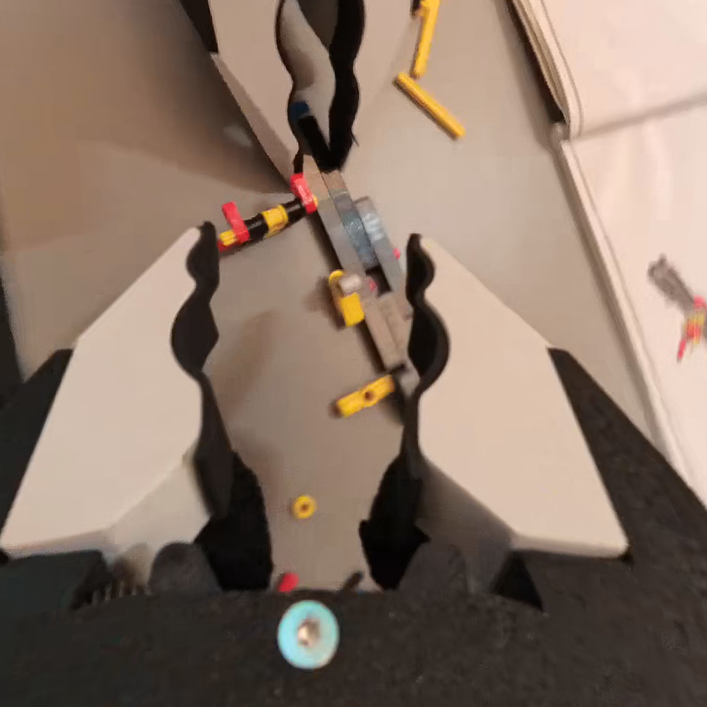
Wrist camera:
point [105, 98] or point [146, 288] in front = Point [146, 288]
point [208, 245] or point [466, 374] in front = Point [466, 374]
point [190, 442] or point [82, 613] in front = Point [82, 613]
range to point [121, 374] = 84 millimeters
